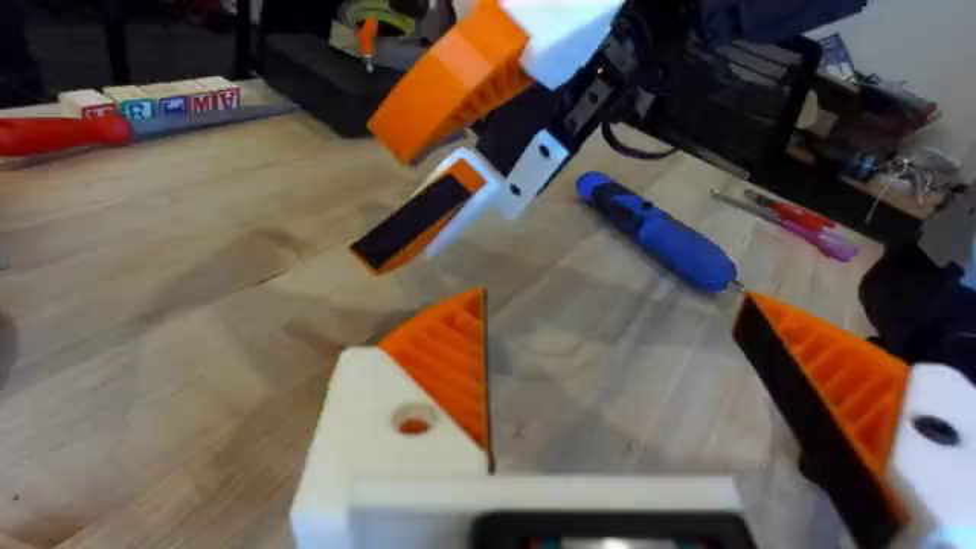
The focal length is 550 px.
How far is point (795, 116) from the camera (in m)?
1.582
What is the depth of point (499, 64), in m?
0.197
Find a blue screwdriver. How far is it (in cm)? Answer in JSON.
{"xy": [676, 244], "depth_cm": 56.9}
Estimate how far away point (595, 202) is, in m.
0.644
